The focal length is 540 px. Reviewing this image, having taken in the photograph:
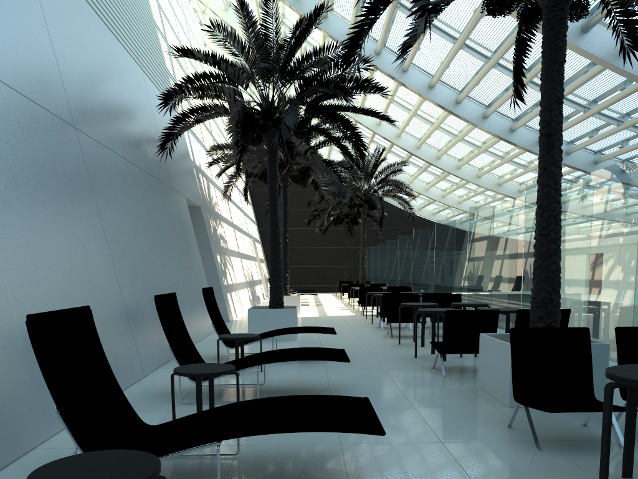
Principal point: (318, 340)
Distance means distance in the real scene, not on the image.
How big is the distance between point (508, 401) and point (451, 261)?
8798 mm

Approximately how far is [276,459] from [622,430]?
3000 millimetres

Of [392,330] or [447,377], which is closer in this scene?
[447,377]

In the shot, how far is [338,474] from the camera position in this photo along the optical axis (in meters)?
3.72

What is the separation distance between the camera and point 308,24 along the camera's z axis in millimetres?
10449

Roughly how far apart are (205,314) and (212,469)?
8.67m

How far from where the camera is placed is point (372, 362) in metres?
8.35

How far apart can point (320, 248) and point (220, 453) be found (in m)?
32.4

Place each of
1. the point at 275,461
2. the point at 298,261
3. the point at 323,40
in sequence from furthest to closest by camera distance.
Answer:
1. the point at 298,261
2. the point at 323,40
3. the point at 275,461

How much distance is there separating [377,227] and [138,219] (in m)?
24.8

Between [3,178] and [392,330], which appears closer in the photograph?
[3,178]

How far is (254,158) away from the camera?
50.2 feet

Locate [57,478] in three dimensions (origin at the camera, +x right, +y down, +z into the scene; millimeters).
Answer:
(-1118, 587, 2324)

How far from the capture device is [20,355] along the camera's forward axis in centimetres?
444

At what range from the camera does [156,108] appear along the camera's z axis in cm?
1205

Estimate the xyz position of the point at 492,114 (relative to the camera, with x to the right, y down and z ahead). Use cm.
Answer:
(538, -701, 1685)

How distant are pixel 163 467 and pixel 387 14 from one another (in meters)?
14.1

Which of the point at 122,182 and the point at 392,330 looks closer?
the point at 122,182

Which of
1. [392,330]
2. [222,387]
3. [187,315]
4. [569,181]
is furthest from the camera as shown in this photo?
[392,330]

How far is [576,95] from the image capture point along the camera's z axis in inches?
552

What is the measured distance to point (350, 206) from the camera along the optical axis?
80.1ft

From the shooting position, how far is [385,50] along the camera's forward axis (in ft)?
54.3

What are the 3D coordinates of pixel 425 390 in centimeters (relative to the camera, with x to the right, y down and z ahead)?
(124, 58, 635)
